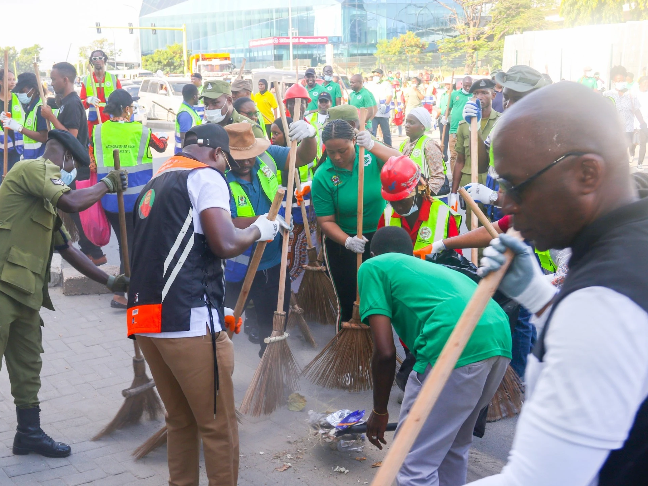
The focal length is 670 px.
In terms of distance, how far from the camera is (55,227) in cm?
397

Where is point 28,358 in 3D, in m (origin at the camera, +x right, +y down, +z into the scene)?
(-1.78, 0.69, 3.95)

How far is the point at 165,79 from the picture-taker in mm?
23928

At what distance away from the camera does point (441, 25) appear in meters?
71.0

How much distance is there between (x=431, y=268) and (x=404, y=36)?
157ft

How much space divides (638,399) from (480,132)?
235 inches

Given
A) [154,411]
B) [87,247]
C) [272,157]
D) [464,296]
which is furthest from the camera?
[87,247]

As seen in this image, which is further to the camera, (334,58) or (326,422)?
(334,58)

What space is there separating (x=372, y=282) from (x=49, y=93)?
10707mm

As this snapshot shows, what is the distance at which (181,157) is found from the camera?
3.22 metres

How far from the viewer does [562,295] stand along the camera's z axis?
50.3 inches

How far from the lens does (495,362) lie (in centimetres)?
291

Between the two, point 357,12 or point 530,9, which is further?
point 357,12

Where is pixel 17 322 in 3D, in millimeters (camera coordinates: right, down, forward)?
(-1804, 465, 3858)

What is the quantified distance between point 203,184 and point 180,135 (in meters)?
5.02

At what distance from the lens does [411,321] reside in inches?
117

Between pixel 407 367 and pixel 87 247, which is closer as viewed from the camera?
pixel 407 367

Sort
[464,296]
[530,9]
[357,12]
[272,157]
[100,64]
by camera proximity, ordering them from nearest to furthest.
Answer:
[464,296]
[272,157]
[100,64]
[530,9]
[357,12]

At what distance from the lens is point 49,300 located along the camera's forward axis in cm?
412

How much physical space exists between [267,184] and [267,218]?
1.07 m

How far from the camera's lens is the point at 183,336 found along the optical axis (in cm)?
305

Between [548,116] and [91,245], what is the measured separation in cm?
739

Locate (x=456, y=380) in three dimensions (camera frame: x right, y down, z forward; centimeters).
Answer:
(55, 57, 281)
